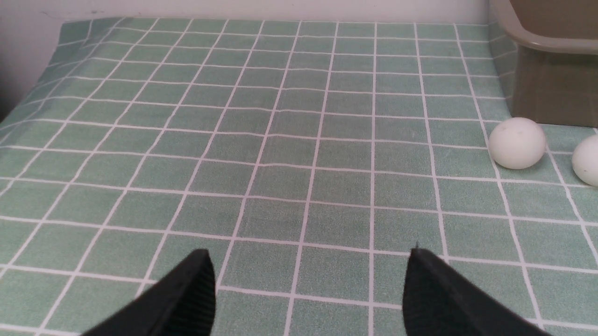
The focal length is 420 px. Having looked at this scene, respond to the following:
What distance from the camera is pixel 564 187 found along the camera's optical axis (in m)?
0.314

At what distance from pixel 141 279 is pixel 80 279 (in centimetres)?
3.9

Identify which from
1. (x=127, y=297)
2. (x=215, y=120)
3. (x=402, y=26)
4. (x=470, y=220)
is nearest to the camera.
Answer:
(x=127, y=297)

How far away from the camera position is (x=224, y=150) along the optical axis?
35.7 cm

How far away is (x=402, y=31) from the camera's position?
1.674 feet

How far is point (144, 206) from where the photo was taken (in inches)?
12.30

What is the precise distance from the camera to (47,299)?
0.258 metres

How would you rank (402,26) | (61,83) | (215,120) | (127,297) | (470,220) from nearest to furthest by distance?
1. (127,297)
2. (470,220)
3. (215,120)
4. (61,83)
5. (402,26)

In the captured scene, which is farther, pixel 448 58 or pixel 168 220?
pixel 448 58

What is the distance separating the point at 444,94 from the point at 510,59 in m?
0.064

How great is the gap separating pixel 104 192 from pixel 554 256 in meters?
0.318

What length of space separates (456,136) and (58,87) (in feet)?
1.289

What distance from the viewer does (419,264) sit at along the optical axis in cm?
10.4

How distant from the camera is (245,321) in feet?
0.803

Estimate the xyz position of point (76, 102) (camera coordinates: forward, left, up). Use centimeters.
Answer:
(41.6, 22.0, 7.0)

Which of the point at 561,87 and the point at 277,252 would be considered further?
the point at 561,87

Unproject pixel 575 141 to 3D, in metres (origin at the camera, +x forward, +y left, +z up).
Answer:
(0.351, -0.228, 0.027)

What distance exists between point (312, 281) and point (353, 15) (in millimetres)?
385

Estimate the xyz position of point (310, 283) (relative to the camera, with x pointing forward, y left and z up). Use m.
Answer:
(0.261, -0.006, -0.069)

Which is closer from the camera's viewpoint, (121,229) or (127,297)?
(127,297)

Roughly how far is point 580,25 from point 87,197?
54.5 cm

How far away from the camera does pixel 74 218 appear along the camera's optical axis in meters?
0.304

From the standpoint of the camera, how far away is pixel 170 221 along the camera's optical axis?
0.301 metres
